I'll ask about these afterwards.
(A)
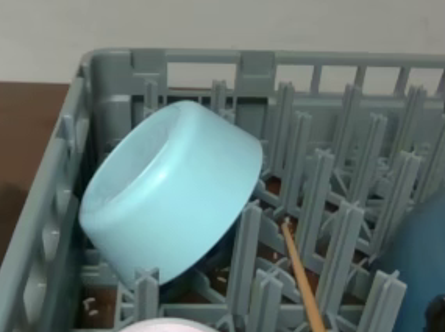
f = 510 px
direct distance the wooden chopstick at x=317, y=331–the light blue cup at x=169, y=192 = 116 millimetres
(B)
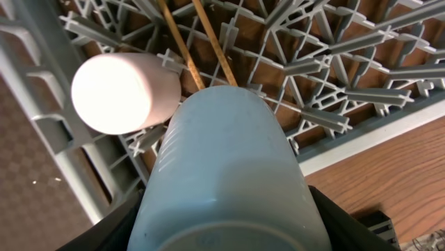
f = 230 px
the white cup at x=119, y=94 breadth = 56 millimetres
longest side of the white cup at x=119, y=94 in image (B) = 95 millimetres
